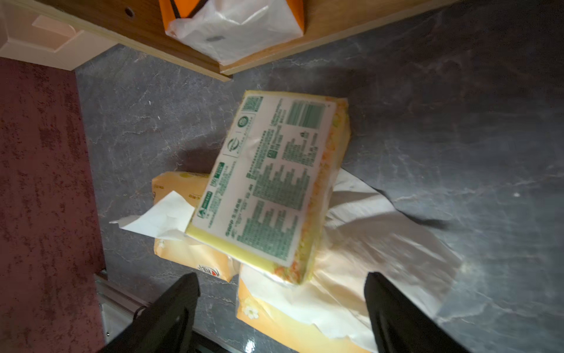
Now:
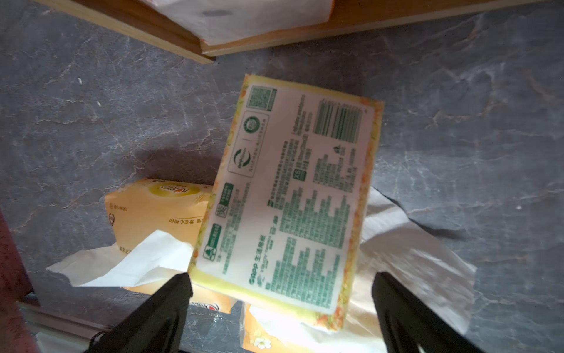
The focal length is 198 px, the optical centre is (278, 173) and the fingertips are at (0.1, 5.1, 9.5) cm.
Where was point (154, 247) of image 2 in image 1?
[171, 205]
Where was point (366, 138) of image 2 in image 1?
[327, 125]
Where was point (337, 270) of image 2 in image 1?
[295, 228]
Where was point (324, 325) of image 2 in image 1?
[280, 276]
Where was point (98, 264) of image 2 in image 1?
[136, 216]
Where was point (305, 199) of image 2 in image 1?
[274, 171]
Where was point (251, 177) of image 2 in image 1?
[237, 157]
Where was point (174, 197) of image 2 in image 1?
[194, 179]
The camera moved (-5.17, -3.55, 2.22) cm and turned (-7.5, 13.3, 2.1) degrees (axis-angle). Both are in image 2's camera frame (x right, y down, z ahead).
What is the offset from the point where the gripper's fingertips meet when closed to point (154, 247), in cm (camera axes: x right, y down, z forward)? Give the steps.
Same point in image 1: (171, 205)
Lens distortion: small
Corrected for the turn = (171, 205) rotated by (7.5, -13.3, -2.1) degrees = (105, 187)
Shift in y = 187 - 247 = -60 px
Pixels from centre = 187 - 173 = 14 px
Depth = (focal length · move down - pixels from centre · move ahead) / shift = (198 · (-3.55) - 14 · 2.22) / (-60) = (-702.9 - 31.08) / (-60) = -733.98 / (-60) = 12.2 cm
Right of the camera ≈ -7.7 cm
Down from the camera ≈ 4.3 cm
From the fingertips = (right, down, depth) - fingertips = (-7.7, 4.3, 12.2) - (0.1, 5.1, 9.5) = (-7.8, -0.8, 2.7) cm
Would closing now pinch that exact spot? no
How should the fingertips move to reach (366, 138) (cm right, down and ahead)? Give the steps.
Same point in image 1: (327, 125)
Lens distortion: small
Corrected for the turn = (327, 125) rotated by (7.5, -13.3, -2.1) degrees = (279, 97)
Shift in x = 279 - 366 = -87 px
Pixels from centre = 279 - 278 = 1 px
Depth = (focal length · move right - pixels from centre · move ahead) / shift = (198 · (-5.17) - 1 · 2.22) / (-87) = (-1023.66 - 2.22) / (-87) = -1025.88 / (-87) = 11.8 cm
Right of the camera ≈ 5.2 cm
Down from the camera ≈ -1.9 cm
From the fingertips = (right, down, depth) - fingertips = (5.2, -1.9, 11.8) - (0.1, 5.1, 9.5) = (5.1, -7.0, 2.3) cm
Would closing now pinch that exact spot? no
